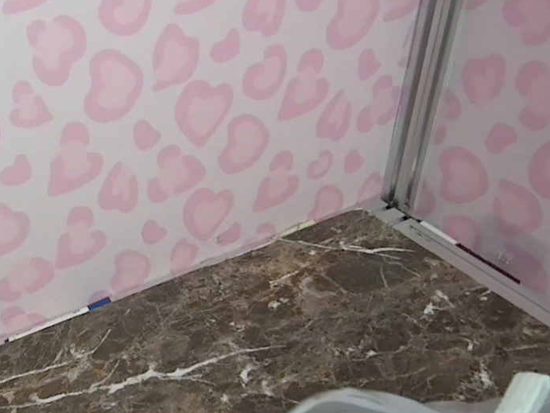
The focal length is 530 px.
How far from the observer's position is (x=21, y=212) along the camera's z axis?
21.73 inches

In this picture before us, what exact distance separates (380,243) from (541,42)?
0.249 metres

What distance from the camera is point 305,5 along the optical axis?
0.672 m

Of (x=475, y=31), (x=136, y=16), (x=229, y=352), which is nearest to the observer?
(x=136, y=16)

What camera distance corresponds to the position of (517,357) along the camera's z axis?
63.4 cm

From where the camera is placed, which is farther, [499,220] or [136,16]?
[499,220]

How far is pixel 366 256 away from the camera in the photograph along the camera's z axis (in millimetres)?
749

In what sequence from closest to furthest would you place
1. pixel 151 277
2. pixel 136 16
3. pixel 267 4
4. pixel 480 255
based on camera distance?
pixel 136 16 < pixel 267 4 < pixel 151 277 < pixel 480 255

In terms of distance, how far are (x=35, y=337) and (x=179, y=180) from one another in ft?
0.831

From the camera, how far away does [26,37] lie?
489 millimetres

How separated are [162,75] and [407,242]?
14.72 inches

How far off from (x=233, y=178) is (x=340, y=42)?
0.623 ft

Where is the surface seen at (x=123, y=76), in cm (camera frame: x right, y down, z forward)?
(-16.0, -13.2, 57.0)

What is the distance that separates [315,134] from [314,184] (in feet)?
0.231

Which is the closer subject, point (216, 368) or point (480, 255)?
point (216, 368)

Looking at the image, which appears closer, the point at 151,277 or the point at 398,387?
the point at 398,387

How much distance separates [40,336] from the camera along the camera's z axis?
23.02 inches

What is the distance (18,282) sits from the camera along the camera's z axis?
1.916 feet

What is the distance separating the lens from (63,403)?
0.512m

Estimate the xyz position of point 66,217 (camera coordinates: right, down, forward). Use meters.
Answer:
(-0.238, 0.010, 0.592)

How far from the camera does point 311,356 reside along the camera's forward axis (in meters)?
0.603

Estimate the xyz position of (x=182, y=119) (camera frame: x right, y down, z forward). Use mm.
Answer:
(-108, -95, 635)

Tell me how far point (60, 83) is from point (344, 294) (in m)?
0.396
